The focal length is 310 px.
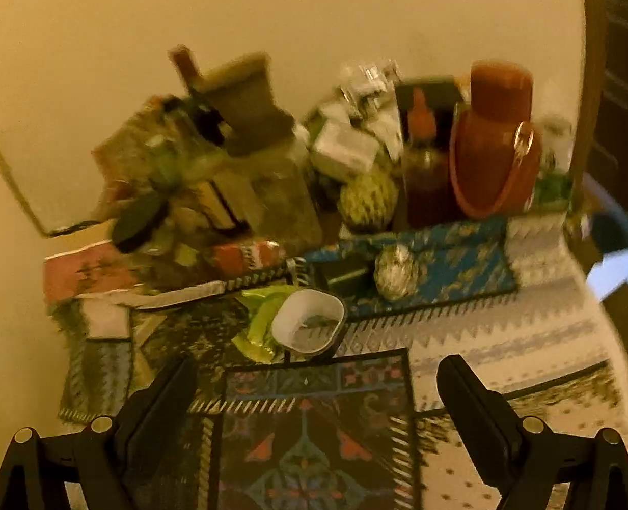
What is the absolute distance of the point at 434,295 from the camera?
0.29 metres

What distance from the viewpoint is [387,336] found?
0.28 meters

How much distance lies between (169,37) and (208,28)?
0.07 meters

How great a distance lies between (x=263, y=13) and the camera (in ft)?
1.25

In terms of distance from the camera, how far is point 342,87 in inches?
18.71

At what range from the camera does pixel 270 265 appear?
0.34 meters

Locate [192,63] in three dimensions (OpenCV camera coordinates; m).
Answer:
(-0.152, -0.242, 0.317)

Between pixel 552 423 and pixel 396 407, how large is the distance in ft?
0.48

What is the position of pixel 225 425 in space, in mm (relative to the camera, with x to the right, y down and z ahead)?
(-89, 168, 267)

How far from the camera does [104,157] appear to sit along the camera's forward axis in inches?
20.40

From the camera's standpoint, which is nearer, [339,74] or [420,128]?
[420,128]

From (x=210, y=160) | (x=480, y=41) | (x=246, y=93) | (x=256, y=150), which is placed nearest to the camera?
(x=246, y=93)

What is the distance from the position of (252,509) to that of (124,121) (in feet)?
2.13

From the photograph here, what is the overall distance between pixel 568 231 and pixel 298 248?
0.52m

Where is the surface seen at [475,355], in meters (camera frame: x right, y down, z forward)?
(0.145, 0.088, 0.241)

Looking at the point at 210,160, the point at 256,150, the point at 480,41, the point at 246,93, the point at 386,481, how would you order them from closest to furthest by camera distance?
the point at 386,481 < the point at 246,93 < the point at 256,150 < the point at 210,160 < the point at 480,41

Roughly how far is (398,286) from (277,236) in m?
0.15

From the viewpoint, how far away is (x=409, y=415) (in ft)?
0.76

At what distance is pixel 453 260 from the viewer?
0.30m

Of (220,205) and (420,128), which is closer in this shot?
(420,128)

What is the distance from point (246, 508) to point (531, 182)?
421mm

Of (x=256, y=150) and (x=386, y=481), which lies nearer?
(x=386, y=481)

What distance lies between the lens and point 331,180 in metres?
0.39
